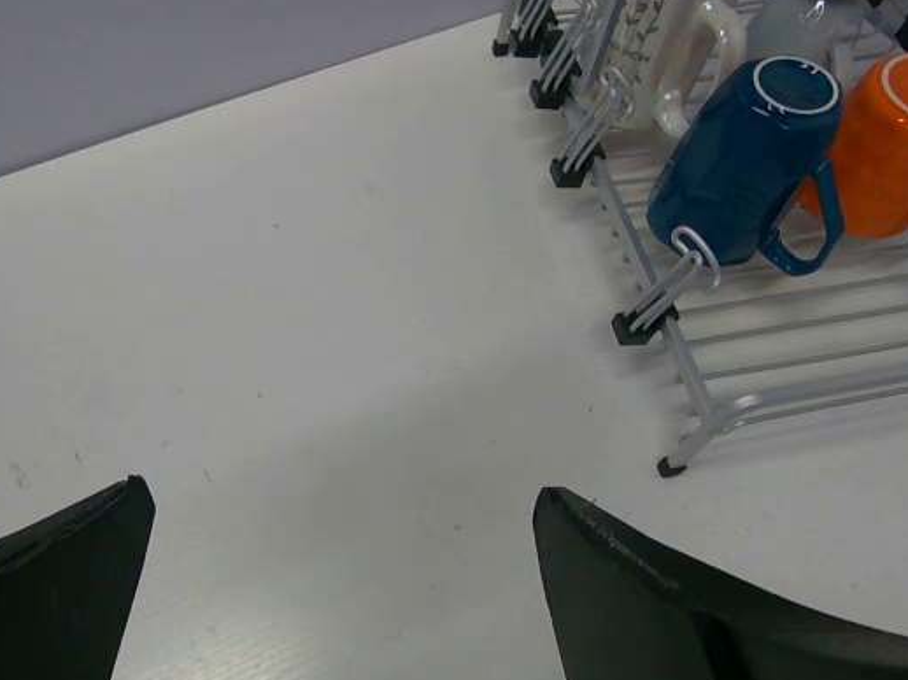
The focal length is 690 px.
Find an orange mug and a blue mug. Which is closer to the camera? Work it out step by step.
Orange mug: at (882, 148), depth: about 42.6 cm
Blue mug: at (761, 135), depth: about 38.3 cm
Depths: 38.3 < 42.6
Closer: blue mug
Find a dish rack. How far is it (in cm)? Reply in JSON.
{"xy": [768, 346], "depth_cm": 49.2}
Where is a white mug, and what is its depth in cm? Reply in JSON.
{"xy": [668, 30], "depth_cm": 44.6}
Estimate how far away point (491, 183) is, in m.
0.557
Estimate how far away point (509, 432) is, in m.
0.461
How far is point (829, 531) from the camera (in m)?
0.435
